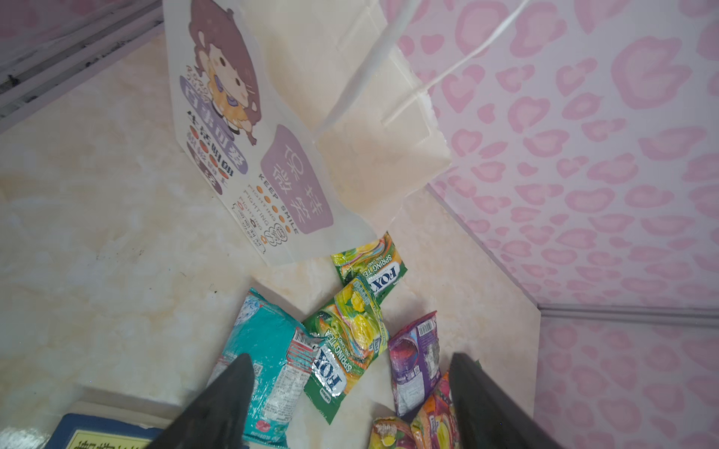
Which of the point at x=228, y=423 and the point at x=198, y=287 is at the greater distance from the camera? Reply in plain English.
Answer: The point at x=198, y=287 is farther.
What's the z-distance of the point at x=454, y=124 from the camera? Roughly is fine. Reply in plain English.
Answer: The depth is 51 centimetres.
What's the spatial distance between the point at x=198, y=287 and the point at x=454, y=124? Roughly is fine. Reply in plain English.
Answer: About 52 centimetres.
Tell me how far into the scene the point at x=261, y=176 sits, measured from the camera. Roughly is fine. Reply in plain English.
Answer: 23 centimetres from the camera.
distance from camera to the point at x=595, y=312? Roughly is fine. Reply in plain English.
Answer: Somewhere near 72 centimetres.
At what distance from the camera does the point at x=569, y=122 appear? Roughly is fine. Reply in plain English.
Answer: The camera is 42 centimetres from the point at x=569, y=122.
